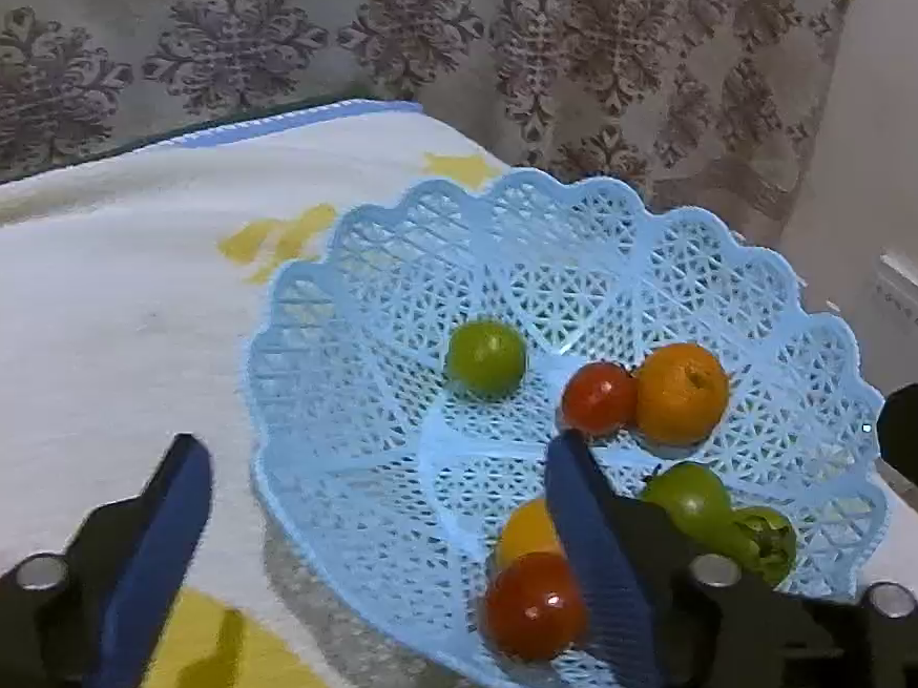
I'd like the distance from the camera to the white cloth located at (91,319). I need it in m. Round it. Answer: approx. 0.29 m
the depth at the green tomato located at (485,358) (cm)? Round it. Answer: approx. 23 cm
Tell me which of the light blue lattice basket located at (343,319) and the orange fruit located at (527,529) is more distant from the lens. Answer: the light blue lattice basket
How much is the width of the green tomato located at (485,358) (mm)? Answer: approx. 30 mm
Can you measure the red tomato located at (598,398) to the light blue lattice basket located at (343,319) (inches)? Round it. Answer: approx. 4 in
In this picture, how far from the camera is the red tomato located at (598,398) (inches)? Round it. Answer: approx. 9 in
